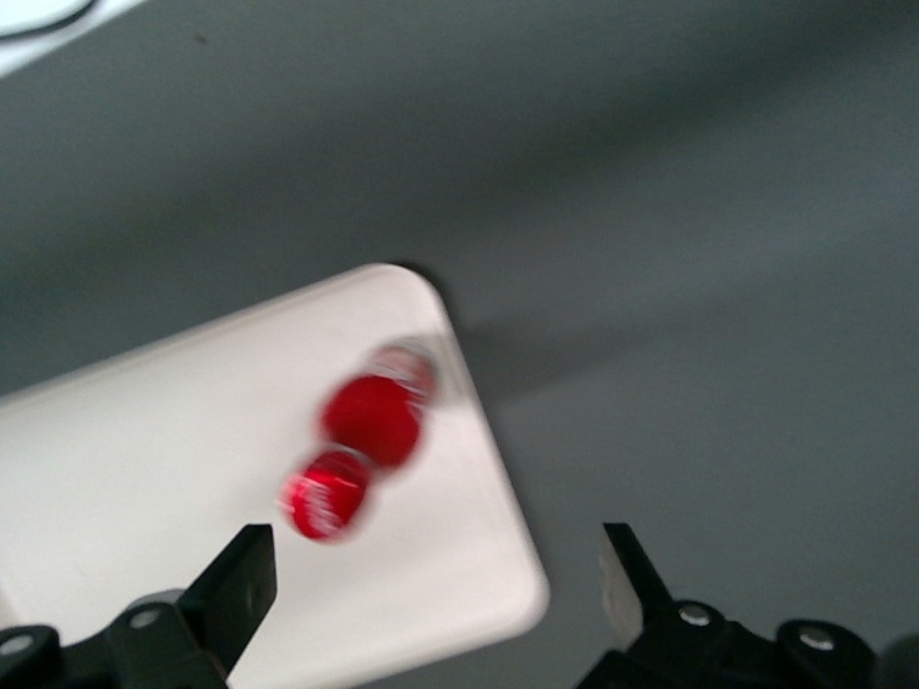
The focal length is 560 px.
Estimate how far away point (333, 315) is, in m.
0.350
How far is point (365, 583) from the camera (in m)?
0.383
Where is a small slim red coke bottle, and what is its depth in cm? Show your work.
Location: (371, 416)
Opposite edges: (324, 407), (394, 467)
Apparent span = sqrt((394 - 324)^2 + (467 - 407)^2) = 92 px
Real span: about 4.2 cm
Depth = focal length * real span / apparent span = 560 * 4.2 / 92 = 25.6 cm
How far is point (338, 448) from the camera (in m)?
0.224
